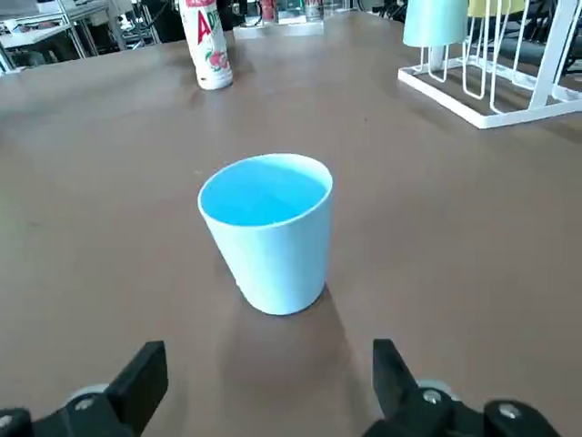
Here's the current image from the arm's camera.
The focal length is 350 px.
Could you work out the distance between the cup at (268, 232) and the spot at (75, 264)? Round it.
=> 22cm
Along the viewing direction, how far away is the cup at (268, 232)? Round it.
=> 18cm
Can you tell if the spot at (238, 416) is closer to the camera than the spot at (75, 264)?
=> Yes
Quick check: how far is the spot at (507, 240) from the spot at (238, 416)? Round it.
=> 22cm
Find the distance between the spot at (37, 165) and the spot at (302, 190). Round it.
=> 45cm
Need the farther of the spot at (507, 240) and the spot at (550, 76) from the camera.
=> The spot at (550, 76)
